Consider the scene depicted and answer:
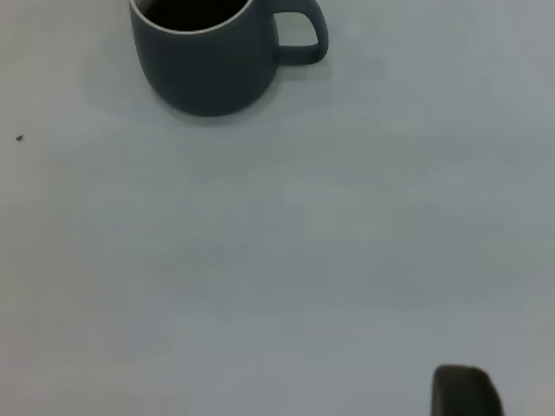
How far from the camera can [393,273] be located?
1.654ft

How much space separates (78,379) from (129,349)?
0.03 metres

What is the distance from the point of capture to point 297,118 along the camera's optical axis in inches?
22.08

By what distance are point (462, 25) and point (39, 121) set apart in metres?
0.30

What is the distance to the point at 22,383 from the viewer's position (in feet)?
1.58

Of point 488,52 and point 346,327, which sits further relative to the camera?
point 488,52

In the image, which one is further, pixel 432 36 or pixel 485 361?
pixel 432 36

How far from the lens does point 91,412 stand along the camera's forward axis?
47.3 centimetres

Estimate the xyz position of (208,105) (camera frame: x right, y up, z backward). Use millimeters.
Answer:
(-45, 68, -547)

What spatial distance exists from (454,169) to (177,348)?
0.21 meters

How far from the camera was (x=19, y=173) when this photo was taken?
0.55 meters

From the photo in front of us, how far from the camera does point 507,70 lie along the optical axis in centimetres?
57.1

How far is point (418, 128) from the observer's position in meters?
0.55

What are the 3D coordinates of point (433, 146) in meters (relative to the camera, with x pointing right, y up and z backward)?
(0.102, 0.041, -0.546)

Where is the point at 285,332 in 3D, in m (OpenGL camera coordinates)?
(0.004, -0.073, -0.490)

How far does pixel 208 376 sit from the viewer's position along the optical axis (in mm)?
480

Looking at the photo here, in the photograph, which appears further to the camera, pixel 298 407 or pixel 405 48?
pixel 405 48

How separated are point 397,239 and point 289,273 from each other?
0.232ft

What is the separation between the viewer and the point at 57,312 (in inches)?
19.77

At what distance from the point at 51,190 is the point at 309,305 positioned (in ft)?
0.60

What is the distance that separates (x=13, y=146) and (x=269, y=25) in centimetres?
18.8
